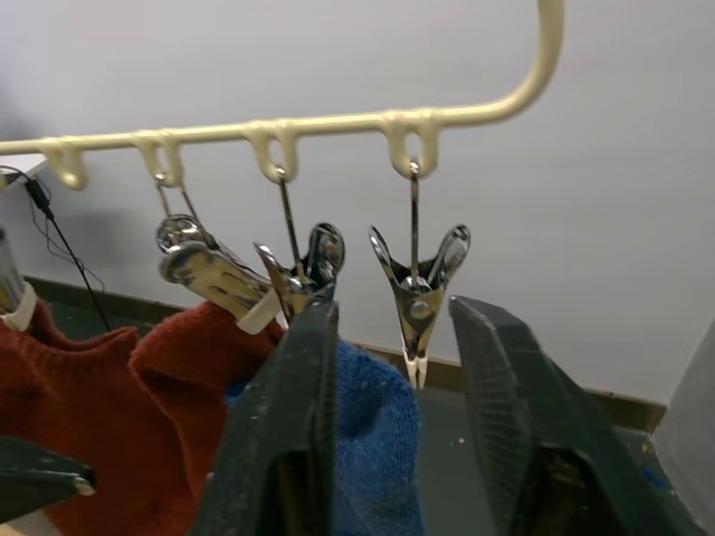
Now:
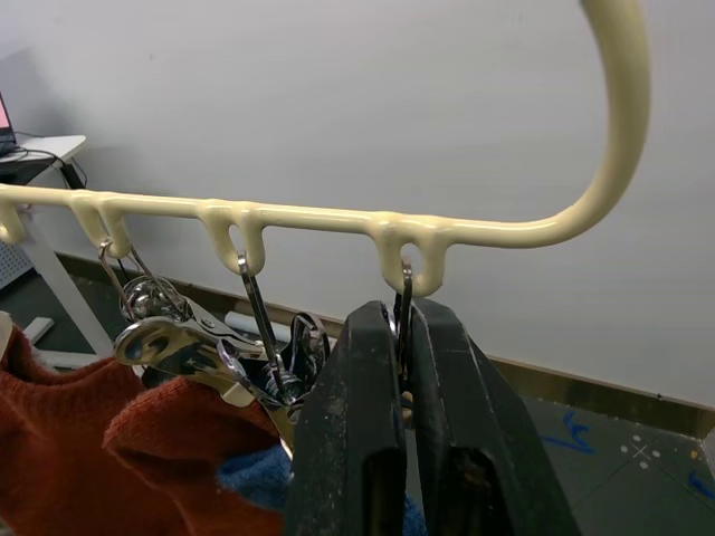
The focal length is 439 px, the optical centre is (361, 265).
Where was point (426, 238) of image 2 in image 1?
moved
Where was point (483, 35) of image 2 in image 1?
[439, 60]
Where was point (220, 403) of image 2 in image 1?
[235, 330]
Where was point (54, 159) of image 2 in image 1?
[18, 174]
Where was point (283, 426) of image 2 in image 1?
on the gripper
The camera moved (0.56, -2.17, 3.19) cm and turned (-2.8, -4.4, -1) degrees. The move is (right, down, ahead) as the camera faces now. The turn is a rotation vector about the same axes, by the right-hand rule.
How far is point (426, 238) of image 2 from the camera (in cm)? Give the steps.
Same point in image 1: it moved, so can't triangulate
Depth by eye ~ 9.3 cm
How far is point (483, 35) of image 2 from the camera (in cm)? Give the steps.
Same point in image 1: (439, 60)
Lens distortion: small
Without the rotation = (439, 60) rotated by (2.8, 4.4, 1) degrees = (481, 31)
Shift in y = 31 - 35 = -4 px, too small to triangulate
Depth by eye ~ 64.6 cm
